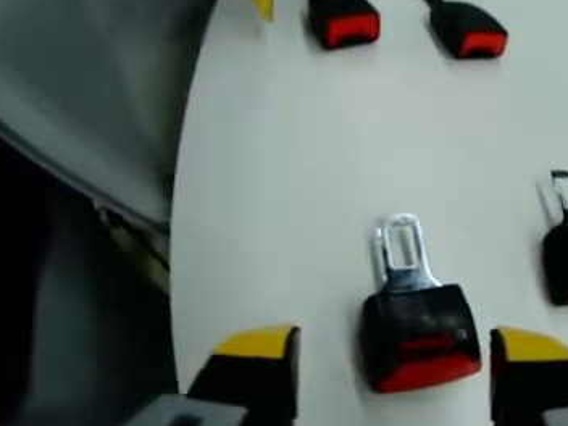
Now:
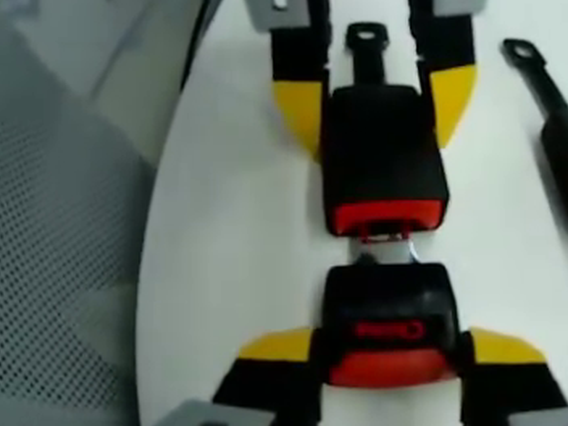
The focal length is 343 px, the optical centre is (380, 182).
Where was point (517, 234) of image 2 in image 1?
[413, 54]
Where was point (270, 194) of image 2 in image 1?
[273, 45]
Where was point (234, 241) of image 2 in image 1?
[253, 64]
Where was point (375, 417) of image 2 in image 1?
[337, 127]
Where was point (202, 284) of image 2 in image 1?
[233, 83]
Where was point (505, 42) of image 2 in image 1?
out of view
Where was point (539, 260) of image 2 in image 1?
[428, 65]
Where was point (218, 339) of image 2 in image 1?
[243, 104]
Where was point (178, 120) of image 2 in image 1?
[209, 25]
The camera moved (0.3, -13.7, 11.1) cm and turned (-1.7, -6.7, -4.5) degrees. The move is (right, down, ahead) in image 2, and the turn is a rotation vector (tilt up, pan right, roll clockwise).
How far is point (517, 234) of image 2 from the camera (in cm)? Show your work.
In image 1: (413, 54)
Lens distortion: too large to triangulate
Estimated depth ~ 15.3 cm
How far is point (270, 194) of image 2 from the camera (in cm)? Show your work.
In image 1: (273, 45)
Lens distortion: too large to triangulate
Estimated depth ~ 15.9 cm
